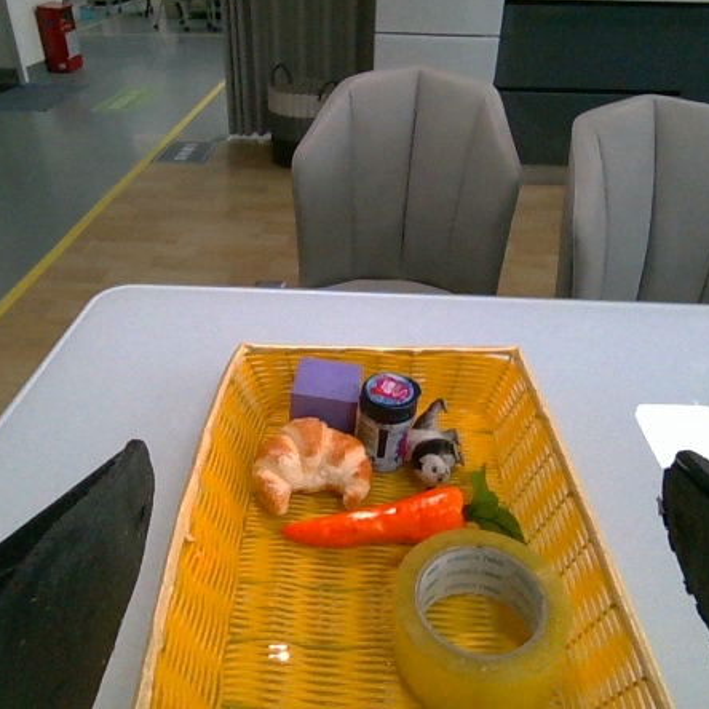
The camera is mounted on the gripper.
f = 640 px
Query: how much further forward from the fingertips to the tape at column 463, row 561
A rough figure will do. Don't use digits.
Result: twenty-three centimetres
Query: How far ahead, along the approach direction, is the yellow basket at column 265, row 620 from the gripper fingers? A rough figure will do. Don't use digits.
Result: twenty centimetres
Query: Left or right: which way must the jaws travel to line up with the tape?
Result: right
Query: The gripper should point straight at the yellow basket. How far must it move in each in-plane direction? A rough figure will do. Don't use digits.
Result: left: six centimetres; down: thirty-two centimetres
